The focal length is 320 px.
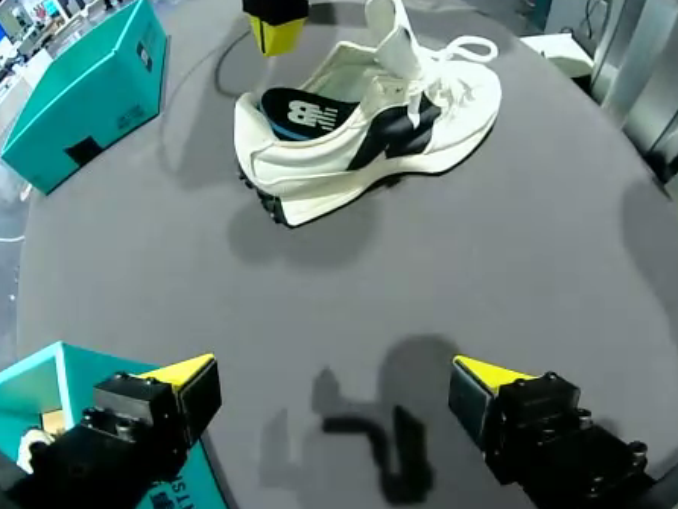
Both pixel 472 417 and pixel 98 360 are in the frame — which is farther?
pixel 98 360

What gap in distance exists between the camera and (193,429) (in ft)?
0.271

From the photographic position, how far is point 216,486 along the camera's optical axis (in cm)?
21.4

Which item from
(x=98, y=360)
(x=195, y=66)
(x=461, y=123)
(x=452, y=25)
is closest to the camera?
(x=98, y=360)

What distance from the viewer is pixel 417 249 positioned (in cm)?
28.0

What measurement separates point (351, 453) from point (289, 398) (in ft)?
0.225

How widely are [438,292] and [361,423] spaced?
12.6 cm

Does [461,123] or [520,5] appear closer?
[461,123]

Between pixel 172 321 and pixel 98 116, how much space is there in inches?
14.26

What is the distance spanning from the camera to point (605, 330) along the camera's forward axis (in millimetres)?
218

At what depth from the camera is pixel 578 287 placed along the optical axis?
239mm

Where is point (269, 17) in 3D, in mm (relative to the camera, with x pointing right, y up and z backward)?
(-45, 148, -159)

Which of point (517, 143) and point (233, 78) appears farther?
point (233, 78)

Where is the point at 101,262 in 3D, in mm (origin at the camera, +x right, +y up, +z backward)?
(-307, -12, -332)

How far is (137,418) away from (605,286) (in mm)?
354

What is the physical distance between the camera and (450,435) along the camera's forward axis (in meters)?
0.215

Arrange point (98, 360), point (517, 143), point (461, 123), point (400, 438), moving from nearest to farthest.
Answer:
point (98, 360)
point (400, 438)
point (461, 123)
point (517, 143)

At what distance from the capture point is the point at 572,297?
23.7 centimetres

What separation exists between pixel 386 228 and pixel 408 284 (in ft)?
0.186

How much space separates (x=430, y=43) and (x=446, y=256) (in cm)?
35.2

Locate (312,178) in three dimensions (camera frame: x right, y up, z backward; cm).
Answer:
(-2.2, 6.2, -26.0)

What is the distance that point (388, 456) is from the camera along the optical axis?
0.709ft

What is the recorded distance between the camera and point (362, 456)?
21.9 cm
